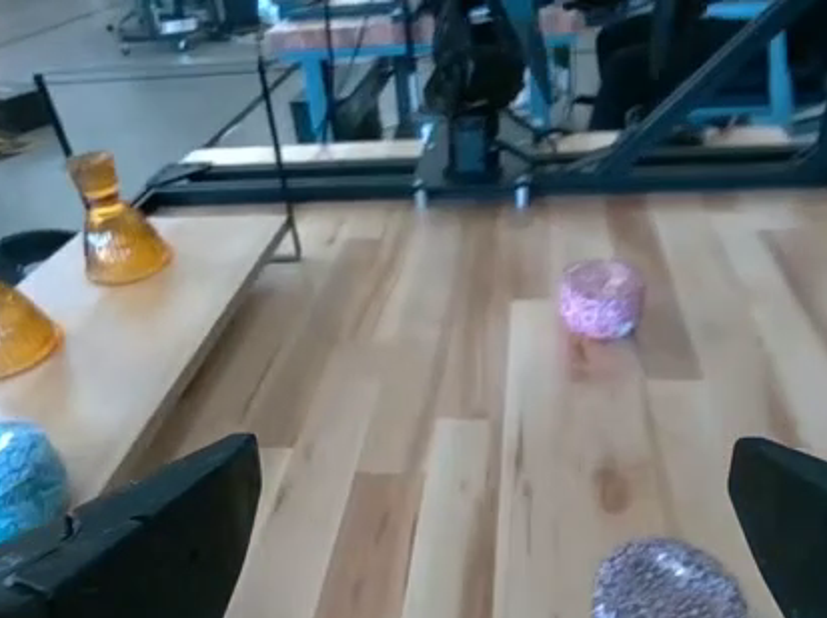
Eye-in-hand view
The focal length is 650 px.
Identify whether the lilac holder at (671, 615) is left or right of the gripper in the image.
The lilac holder is positioned to the gripper's right.
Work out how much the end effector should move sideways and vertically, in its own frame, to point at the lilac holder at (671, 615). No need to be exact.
To line the gripper up with the lilac holder at (671, 615) in its own frame, it should move 0.09 meters to the right and 0.13 meters down.
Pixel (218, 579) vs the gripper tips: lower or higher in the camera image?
In the camera image, pixel (218, 579) appears lower than the gripper tips.
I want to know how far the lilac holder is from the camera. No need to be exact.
From the look of it, the lilac holder is 0.26 meters from the camera.
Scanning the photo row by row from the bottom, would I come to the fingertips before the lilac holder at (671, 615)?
No.
